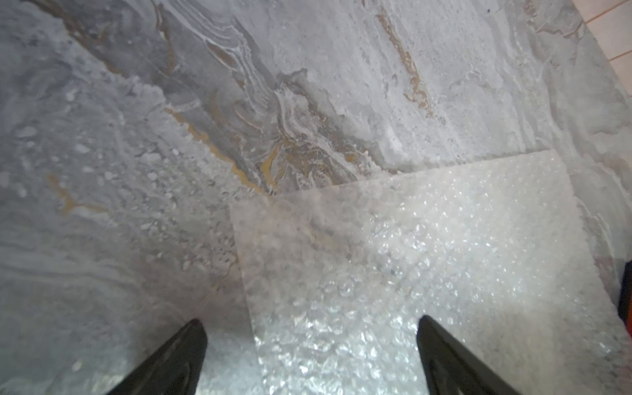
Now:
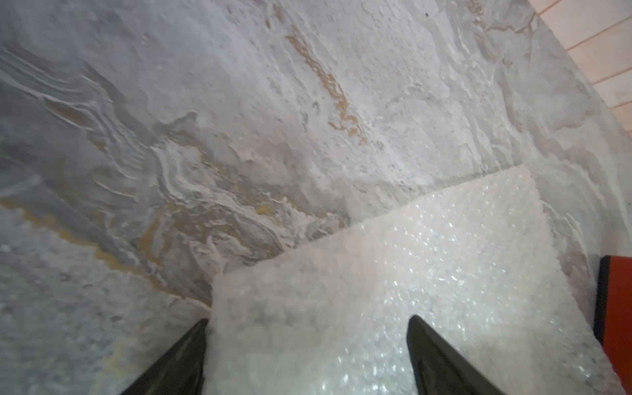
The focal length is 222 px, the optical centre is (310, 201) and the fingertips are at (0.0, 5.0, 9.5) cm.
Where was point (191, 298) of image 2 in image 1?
[294, 219]
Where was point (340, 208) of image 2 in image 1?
[407, 169]
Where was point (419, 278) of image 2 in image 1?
[454, 239]
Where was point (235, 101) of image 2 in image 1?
[335, 64]
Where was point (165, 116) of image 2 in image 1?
[285, 68]
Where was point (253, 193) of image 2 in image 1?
[344, 142]
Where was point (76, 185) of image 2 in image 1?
[223, 112]
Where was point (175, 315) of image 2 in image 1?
[282, 230]
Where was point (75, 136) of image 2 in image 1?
[225, 73]
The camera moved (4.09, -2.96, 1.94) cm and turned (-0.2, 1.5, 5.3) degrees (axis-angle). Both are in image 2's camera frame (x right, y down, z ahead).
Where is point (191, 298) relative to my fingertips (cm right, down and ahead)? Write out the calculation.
In image 1: (294, 219)
Lens distortion: small
Corrected for the turn = (294, 219) rotated by (0.2, -1.5, -5.3) degrees = (290, 220)
Shift in x = 290 - 191 = 99 px
Pixels from centre = 290 - 310 = -20 px
Depth = (focal length * move right - pixels from centre * move ahead) / shift = (222 * 4.09 - (-20) * 1.94) / 99 = (907.98 - (-38.8)) / 99 = 946.78 / 99 = 9.6 cm
Right of the camera ≈ -5.1 cm
Down from the camera ≈ 3.9 cm
Offset = (right, down, depth) - fingertips = (-5.1, 3.9, 9.6) - (0.0, 5.0, 9.5) = (-5.1, -1.1, 0.1) cm
Between the fingers? no
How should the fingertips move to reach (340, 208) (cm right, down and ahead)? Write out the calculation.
In image 1: (407, 169)
Lens distortion: small
Corrected for the turn = (407, 169) rotated by (0.2, -1.5, -5.3) degrees = (397, 160)
Shift in x = 397 - 340 = 57 px
Pixels from centre = 397 - 310 = 87 px
Depth = (focal length * move right - pixels from centre * move ahead) / shift = (222 * 4.09 - 87 * 1.94) / 57 = (907.98 - 168.78) / 57 = 739.2 / 57 = 13.0 cm
Right of the camera = (x - centre x) * depth / focal length = (340 - 310) * 13.0 / 222 = 1.8 cm
Down from the camera = (y - centre y) * depth / focal length = (208 - 201) * 13.0 / 222 = 0.4 cm
Offset = (right, down, depth) - fingertips = (1.8, 0.4, 13.0) - (0.0, 5.0, 9.5) = (1.8, -4.6, 3.5) cm
Between the fingers? no
